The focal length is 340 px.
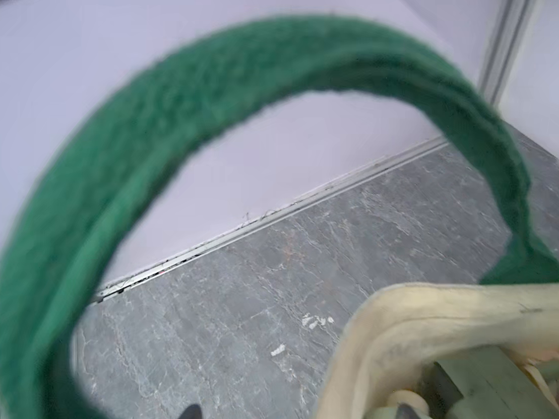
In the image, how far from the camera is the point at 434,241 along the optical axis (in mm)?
426

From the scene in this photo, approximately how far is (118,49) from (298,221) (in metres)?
0.283

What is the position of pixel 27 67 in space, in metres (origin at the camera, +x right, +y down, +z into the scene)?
(-0.231, -0.120, 0.331)

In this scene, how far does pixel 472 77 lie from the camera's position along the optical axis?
0.560 m

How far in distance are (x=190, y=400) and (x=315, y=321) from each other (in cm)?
15.8

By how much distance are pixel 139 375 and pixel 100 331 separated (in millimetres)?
87

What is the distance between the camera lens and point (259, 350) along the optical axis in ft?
1.242

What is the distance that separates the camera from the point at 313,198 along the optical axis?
1.697 ft

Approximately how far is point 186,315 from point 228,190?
0.539 ft

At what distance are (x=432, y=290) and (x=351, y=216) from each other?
1.087ft

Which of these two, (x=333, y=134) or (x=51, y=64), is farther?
(x=333, y=134)

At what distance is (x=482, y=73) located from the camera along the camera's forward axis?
56.3 centimetres

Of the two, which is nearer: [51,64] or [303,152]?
[51,64]

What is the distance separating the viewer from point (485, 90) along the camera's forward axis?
553mm

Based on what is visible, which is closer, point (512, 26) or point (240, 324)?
point (240, 324)

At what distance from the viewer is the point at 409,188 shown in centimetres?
48.9

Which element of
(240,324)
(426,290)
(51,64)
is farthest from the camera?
(240,324)

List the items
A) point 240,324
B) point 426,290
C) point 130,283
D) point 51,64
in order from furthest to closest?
point 130,283 → point 240,324 → point 51,64 → point 426,290

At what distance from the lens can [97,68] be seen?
0.354 m

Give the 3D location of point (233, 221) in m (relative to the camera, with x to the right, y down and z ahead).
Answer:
(-0.067, 0.017, 0.508)

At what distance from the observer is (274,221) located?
50.0 centimetres

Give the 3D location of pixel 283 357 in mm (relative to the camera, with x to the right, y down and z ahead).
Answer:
(5, 155, 369)

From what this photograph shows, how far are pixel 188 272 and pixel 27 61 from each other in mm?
270
